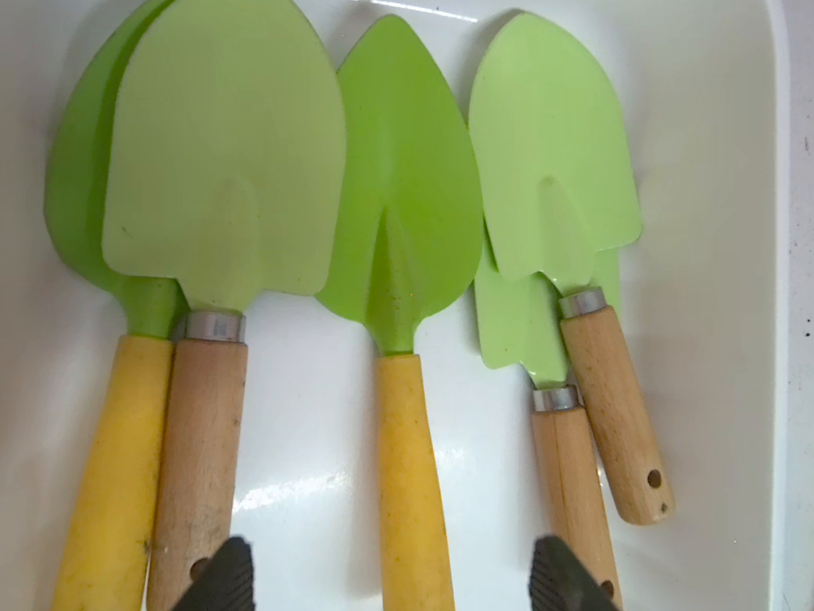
Would a gripper nudging the wooden handle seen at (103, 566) straight to the image's vertical midline push it left or right? Right.
To move the wooden handle farther from the frame's centre, would a left or right pan of the camera help? Right.
